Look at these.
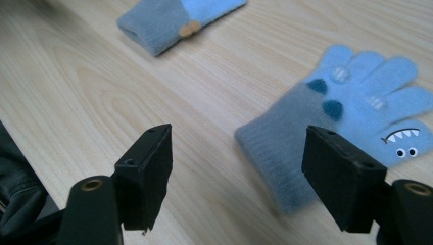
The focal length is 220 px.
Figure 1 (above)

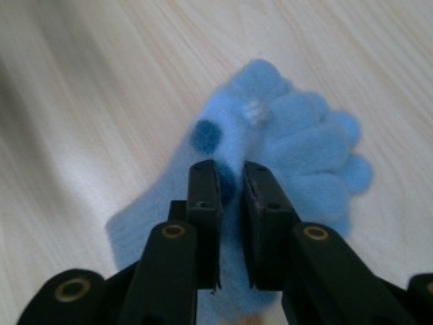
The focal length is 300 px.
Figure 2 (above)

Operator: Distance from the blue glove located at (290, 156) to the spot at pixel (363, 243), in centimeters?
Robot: Around 7.6 cm.
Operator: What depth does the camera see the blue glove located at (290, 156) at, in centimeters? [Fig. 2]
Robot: Somewhere near 10.7 cm.
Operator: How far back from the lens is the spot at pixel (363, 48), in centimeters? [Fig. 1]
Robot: 17.2 cm.
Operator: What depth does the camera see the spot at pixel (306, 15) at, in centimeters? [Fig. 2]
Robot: Its depth is about 17.7 cm.
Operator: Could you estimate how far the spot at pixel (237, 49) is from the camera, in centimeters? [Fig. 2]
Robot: The spot at pixel (237, 49) sits about 17.3 cm away.
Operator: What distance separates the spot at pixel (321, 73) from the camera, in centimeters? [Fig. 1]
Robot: It's roughly 15.4 cm from the lens.
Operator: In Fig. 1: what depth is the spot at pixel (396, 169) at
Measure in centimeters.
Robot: I'd say 12.9 cm.
